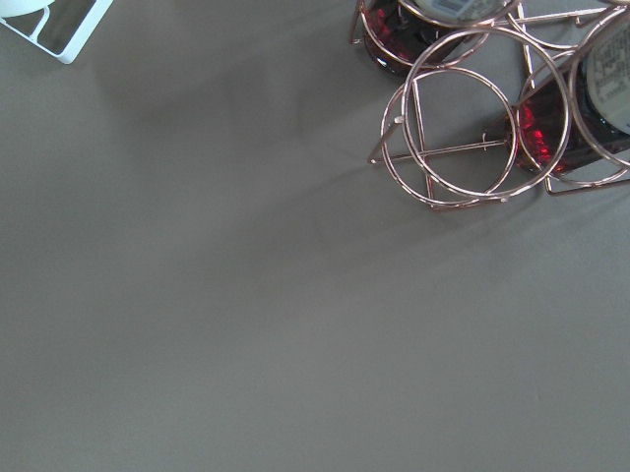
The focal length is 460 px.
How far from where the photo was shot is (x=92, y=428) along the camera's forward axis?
33.3 cm

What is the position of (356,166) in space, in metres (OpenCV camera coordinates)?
(0.031, -0.054, 0.343)

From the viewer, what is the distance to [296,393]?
13.38 inches

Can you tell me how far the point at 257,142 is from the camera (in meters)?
0.340

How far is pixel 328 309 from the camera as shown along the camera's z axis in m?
0.341

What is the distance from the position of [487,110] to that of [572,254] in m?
0.127

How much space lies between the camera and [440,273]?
1.132ft

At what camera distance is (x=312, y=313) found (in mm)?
341

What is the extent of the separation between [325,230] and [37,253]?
0.210 m

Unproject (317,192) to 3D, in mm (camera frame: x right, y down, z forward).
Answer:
(1, -35, 342)

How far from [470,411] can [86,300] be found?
0.972 ft

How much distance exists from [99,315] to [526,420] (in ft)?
1.075

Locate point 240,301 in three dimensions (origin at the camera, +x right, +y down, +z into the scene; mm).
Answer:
(-55, 46, 339)

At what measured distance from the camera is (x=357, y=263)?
1.124 ft

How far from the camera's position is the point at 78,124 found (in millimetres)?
335

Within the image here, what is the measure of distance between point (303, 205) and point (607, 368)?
264 mm

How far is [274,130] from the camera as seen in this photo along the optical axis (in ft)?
1.119

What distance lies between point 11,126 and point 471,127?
1.116ft
